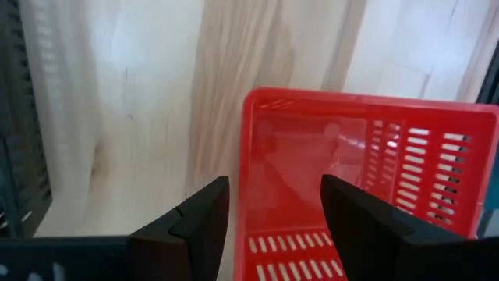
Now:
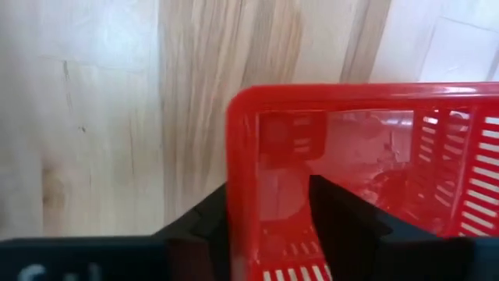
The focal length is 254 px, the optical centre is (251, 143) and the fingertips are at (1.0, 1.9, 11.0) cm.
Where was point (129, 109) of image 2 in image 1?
[168, 107]
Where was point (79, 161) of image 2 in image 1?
[125, 142]
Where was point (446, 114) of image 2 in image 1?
[387, 124]
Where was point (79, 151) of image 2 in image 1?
[126, 134]
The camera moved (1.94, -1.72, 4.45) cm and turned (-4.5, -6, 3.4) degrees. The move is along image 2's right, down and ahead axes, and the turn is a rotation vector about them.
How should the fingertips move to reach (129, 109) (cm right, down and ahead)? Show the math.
Match in image 1: (168, 107)
Lens distortion: small
Without the rotation = (168, 107) rotated by (4.5, 6, -3.4) degrees = (193, 92)
Parallax in x = 193 - 129 = 64 px
Pixels from centre = 193 - 251 = -58 px
Depth = (focal length * move right - pixels from centre * move ahead) / parallax = (254 * 1.94 - (-58) * 4.45) / 64 = (492.76 - (-258.1)) / 64 = 750.86 / 64 = 11.7 cm
Right of the camera = (x - centre x) * depth / focal length = (129 - 251) * 11.7 / 254 = -5.6 cm
Down from the camera = (y - centre y) * depth / focal length = (109 - 143) * 11.7 / 254 = -1.6 cm
Offset = (right, down, depth) - fingertips = (-5.6, -1.6, 11.7) - (1.0, 1.9, 11.0) = (-6.6, -3.5, 0.7) cm
Between the fingers? no
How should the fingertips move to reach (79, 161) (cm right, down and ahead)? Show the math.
Match in image 1: (125, 142)
Lens distortion: small
Without the rotation = (125, 142) rotated by (4.5, 6, -3.4) degrees = (156, 129)
Parallax in x = 156 - 79 = 77 px
Pixels from centre = 156 - 251 = -95 px
Depth = (focal length * move right - pixels from centre * move ahead) / parallax = (254 * 1.94 - (-95) * 4.45) / 77 = (492.76 - (-422.75)) / 77 = 915.51 / 77 = 11.9 cm
Right of the camera ~ -8.2 cm
Down from the camera ~ 0.9 cm
Offset = (right, down, depth) - fingertips = (-8.2, 0.9, 11.9) - (1.0, 1.9, 11.0) = (-9.2, -1.0, 0.9) cm
Between the fingers? no
